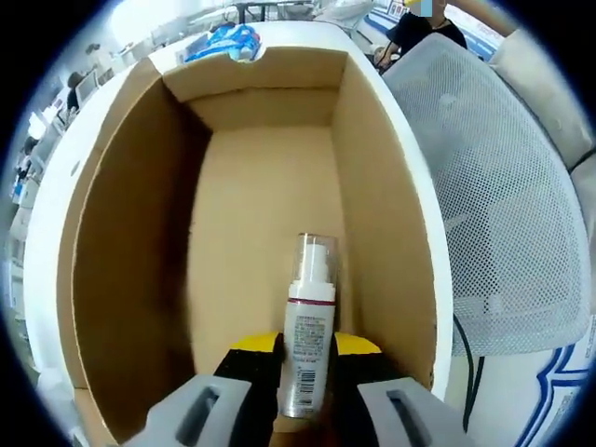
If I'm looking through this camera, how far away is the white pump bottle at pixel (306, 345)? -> ~97mm
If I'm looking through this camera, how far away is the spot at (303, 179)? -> ~157mm
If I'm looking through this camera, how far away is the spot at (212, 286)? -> ~129mm
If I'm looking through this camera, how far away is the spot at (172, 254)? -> ~129mm
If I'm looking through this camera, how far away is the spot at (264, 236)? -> ~142mm
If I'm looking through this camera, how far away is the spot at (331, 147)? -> ~169mm
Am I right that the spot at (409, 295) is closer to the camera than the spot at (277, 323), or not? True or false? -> True
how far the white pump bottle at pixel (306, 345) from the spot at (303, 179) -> ~124mm
